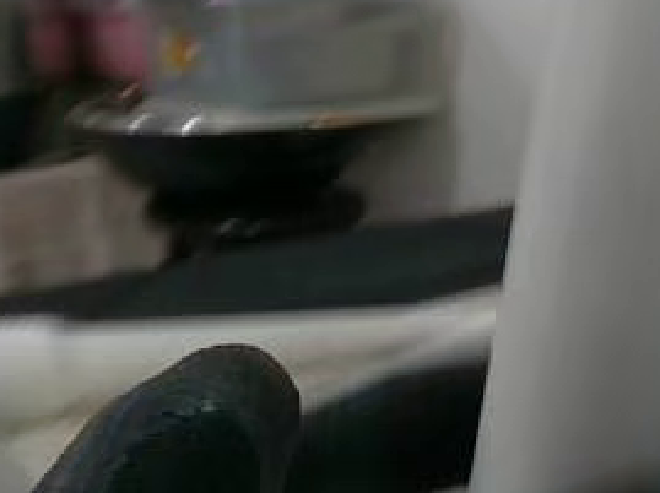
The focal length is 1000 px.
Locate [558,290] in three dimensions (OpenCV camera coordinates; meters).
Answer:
(0.033, 0.006, 0.141)

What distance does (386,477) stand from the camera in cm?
16.1

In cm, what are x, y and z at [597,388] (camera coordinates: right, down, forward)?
(3.8, 2.0, 13.8)

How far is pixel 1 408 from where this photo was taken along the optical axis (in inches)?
17.96

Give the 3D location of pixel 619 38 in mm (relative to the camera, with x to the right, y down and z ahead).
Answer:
(39, -28, 130)

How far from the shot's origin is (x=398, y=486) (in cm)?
16.3

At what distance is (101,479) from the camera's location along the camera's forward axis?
0.248 feet

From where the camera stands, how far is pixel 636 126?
131 millimetres

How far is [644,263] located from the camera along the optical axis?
133 millimetres

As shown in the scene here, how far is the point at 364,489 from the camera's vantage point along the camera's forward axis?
0.529ft

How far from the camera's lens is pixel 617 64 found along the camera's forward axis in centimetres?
13.1

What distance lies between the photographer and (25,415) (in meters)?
0.457

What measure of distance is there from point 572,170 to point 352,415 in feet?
0.183
